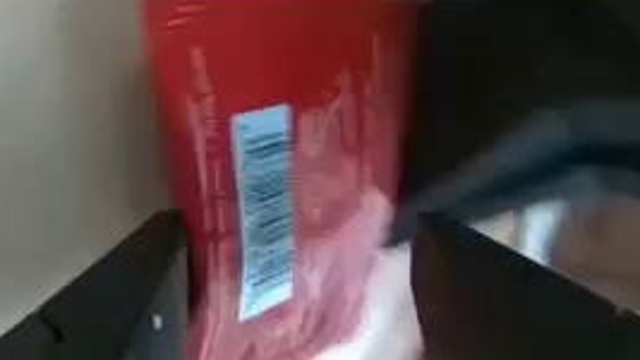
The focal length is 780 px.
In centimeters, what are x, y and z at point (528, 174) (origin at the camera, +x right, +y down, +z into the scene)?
(3.9, -0.2, 15.3)

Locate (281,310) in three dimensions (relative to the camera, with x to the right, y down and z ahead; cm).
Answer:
(-0.7, 2.2, 13.5)

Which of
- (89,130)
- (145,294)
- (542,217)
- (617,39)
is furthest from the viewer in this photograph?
(542,217)

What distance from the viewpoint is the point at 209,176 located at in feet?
0.37

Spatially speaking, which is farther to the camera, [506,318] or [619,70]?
[619,70]

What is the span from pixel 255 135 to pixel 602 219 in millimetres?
239

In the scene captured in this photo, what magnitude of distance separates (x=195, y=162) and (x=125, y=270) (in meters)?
0.03

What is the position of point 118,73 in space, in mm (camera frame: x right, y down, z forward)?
(-29, -15, 110)

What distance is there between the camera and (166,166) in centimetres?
12.3

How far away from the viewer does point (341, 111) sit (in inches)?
5.24

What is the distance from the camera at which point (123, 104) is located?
0.367ft

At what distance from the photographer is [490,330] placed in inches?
3.38

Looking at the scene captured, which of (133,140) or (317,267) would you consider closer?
(133,140)

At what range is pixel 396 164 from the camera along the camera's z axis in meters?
0.15

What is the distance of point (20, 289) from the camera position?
103 millimetres

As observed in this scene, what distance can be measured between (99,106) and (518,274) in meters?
0.06

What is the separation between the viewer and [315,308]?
0.14 metres

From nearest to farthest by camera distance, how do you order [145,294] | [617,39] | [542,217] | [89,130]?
[145,294]
[89,130]
[617,39]
[542,217]

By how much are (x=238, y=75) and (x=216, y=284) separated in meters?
0.03

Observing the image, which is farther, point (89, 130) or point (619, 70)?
point (619, 70)

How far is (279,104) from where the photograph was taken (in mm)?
121

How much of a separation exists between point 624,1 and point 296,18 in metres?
0.06
